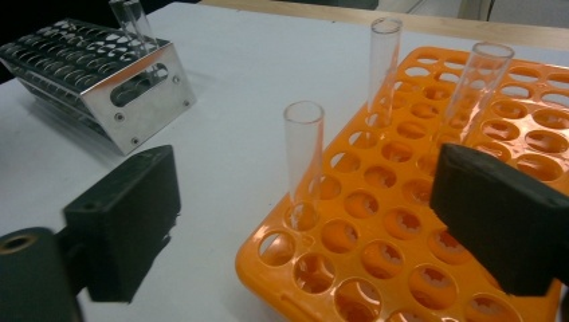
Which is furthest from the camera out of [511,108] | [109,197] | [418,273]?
[511,108]

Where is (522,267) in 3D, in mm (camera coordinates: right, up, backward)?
(54, -24, -66)

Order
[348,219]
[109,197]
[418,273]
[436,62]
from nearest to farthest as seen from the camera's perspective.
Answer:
1. [109,197]
2. [418,273]
3. [348,219]
4. [436,62]

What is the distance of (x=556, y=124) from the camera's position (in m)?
0.173

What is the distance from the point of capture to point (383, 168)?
17.0 cm

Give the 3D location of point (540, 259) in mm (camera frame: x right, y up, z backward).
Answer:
(56, -22, -63)

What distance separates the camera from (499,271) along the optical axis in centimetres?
7.1

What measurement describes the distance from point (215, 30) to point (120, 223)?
48.7cm

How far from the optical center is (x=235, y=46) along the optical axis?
0.430 m

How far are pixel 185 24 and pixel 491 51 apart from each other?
1.711 ft

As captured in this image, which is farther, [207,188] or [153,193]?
[207,188]

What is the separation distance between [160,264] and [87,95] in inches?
6.20

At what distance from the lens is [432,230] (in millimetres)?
138

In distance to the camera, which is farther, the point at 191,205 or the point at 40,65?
the point at 40,65

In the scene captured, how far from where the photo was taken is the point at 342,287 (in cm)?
12.9

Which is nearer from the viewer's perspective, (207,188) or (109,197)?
(109,197)

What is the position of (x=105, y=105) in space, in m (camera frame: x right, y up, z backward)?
(-0.160, 0.050, -0.260)

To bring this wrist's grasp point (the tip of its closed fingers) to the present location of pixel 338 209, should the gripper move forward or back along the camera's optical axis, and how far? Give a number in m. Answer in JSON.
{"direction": "forward", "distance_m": 0.042}

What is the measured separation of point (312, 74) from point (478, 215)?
29.2cm

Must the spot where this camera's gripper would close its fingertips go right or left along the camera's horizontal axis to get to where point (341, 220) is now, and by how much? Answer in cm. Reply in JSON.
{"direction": "right", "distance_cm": 2.1}

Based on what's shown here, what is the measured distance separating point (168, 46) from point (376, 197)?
25.2cm

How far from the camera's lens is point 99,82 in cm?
25.1

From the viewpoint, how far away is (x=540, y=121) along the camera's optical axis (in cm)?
17.7

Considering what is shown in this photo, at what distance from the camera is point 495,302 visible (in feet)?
0.380

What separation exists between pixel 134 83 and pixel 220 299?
0.723 feet

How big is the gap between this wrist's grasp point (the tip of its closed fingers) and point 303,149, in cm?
1.2

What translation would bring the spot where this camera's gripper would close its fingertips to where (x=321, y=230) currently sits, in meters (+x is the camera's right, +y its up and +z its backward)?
(0.010, -0.029, -0.036)
